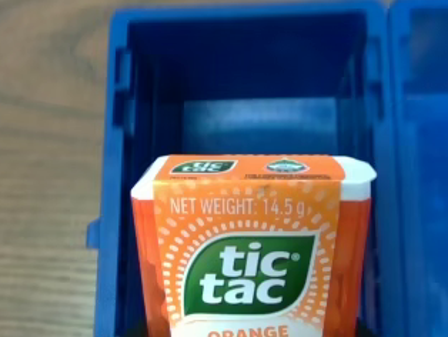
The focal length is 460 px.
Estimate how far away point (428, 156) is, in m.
0.23
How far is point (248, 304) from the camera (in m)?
0.07
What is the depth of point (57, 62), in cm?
26.3
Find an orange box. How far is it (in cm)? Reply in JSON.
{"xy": [254, 222], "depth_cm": 6.9}
